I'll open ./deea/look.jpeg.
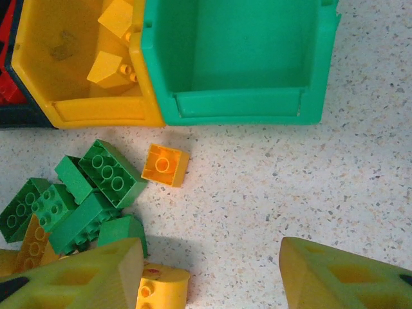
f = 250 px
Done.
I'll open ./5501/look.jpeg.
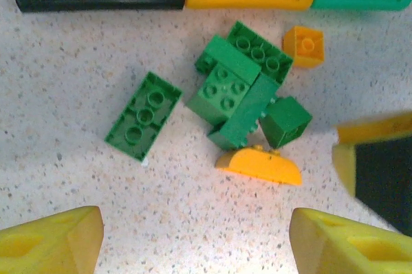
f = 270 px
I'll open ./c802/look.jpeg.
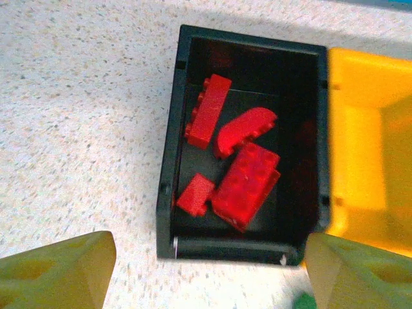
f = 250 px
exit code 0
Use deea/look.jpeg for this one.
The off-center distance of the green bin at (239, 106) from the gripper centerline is 2 centimeters to the right.
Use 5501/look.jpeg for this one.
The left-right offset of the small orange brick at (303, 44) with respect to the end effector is 10 centimeters to the right.
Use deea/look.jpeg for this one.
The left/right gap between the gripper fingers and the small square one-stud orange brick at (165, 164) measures 4 centimeters to the left.
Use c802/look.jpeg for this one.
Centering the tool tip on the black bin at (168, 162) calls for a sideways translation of 3 centimeters to the left.
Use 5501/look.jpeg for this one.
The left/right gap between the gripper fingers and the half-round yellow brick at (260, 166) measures 5 centimeters to the right.
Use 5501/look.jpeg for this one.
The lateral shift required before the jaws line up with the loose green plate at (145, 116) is 4 centimeters to the left.
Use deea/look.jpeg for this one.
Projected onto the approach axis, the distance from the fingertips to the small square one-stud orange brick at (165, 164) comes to 12 centimeters.
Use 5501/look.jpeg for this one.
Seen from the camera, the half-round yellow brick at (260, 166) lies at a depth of 21 centimeters.
